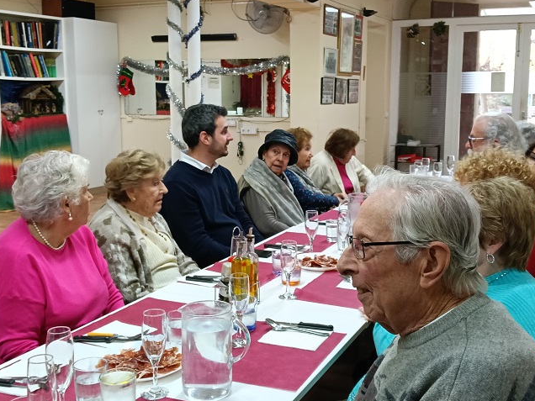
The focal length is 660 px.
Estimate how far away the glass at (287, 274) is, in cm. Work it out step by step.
Endpoints: (288, 243), (286, 299)
True size ~ 18.5 cm
Size in the image = sqrt((288 - 286)**2 + (299 - 243)**2) = 56 px
Distance = focal length * true size / size in the image = 660 * 18.5 / 56 = 218.0 cm
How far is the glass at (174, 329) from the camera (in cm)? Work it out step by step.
Endpoints: (174, 309), (174, 347)
True size ~ 10.6 cm
Size in the image = 347 - 309 = 38 px
Distance = focal length * true size / size in the image = 660 * 10.6 / 38 = 184.1 cm
